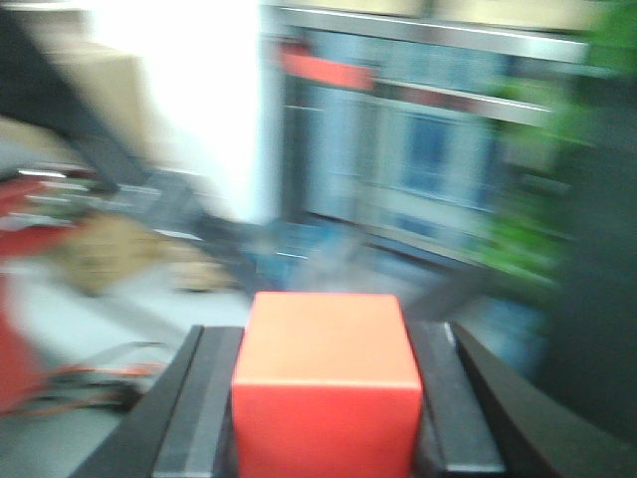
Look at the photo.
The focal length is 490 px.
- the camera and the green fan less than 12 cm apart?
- Not in frame.
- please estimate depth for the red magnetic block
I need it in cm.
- Approximately 8.2 cm.
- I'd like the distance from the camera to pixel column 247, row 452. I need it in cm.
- Approximately 9.0 cm.
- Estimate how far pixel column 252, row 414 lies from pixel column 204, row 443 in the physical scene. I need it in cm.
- Approximately 1.1 cm.
